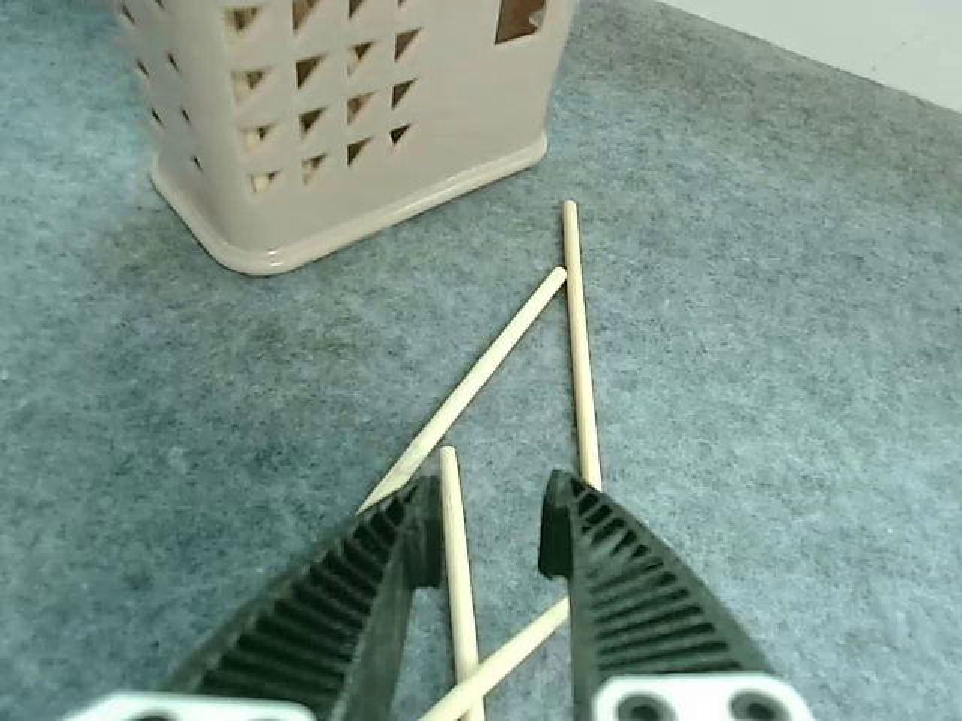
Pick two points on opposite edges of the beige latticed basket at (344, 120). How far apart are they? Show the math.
True size ≈ 15.2 cm
Edge pixels: (155, 138), (547, 138)
Size in pixels = 547 − 155 = 392 px
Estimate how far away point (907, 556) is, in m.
0.217
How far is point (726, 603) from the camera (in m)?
0.195
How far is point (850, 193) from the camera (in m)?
0.339
